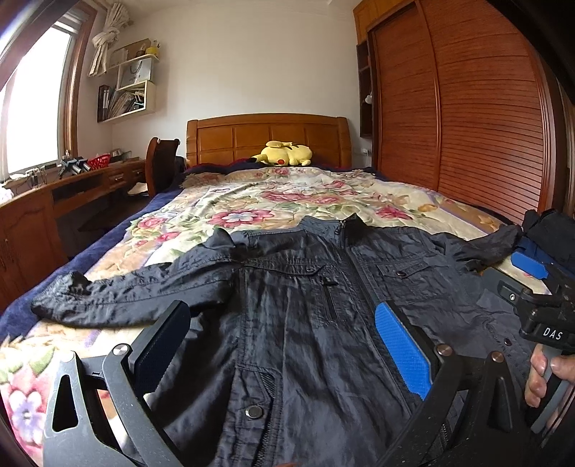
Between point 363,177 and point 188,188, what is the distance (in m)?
1.21

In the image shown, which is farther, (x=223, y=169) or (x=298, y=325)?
(x=223, y=169)

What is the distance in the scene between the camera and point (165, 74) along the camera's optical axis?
1.46 metres

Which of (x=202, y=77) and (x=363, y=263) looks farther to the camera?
(x=202, y=77)

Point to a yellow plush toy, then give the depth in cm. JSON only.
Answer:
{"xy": [284, 153], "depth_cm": 166.2}

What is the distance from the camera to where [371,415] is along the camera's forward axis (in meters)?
0.14

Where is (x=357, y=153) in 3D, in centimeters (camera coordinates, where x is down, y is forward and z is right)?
(-89.8, 202.9, 77.3)

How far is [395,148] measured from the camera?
4.603 feet

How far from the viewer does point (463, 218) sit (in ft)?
2.01

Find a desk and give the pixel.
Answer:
[54, 194]

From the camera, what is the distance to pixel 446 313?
24.0cm

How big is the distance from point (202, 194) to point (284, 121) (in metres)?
1.14

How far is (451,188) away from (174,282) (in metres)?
1.32

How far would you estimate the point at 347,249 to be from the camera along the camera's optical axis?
475mm

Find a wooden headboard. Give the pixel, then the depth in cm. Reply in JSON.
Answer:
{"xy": [268, 138], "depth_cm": 180.9}

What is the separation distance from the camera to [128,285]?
0.31 meters

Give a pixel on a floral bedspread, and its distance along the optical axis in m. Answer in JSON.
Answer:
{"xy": [288, 201], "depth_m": 0.916}

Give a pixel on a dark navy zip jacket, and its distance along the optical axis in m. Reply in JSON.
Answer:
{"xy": [306, 305], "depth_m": 0.298}

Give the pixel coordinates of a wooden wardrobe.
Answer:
(460, 108)

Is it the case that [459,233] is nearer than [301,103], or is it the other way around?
[459,233]

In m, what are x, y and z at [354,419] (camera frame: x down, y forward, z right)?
(0.153, 0.138, 0.063)

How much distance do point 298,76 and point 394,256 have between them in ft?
6.61

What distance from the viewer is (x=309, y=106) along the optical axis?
1806mm
